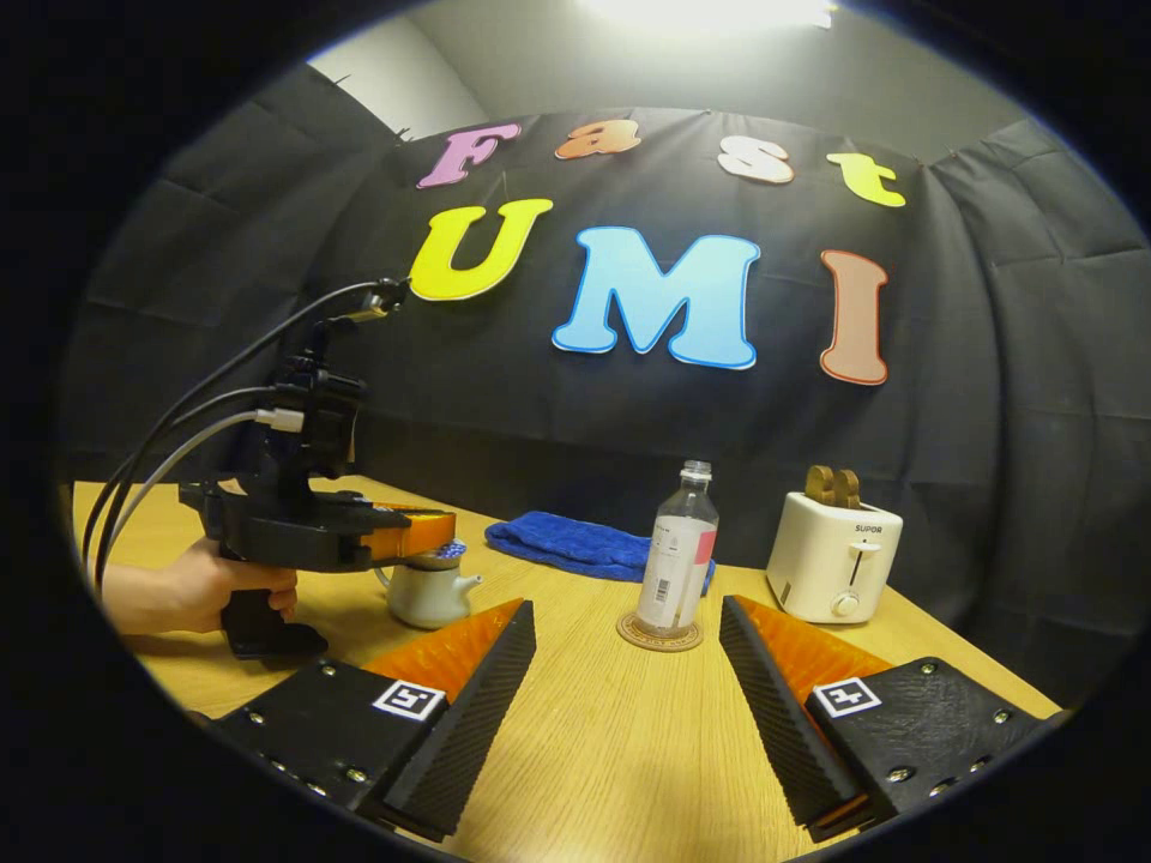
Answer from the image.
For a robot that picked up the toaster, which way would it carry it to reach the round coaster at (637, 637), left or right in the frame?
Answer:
left
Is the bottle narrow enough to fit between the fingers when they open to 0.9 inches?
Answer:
no
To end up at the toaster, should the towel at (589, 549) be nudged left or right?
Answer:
right
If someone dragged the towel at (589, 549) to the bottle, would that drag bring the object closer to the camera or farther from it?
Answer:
closer
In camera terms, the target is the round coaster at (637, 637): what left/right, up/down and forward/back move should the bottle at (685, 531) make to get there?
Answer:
left by 1.6 inches, then down by 4.8 inches, then forward by 0.1 inches
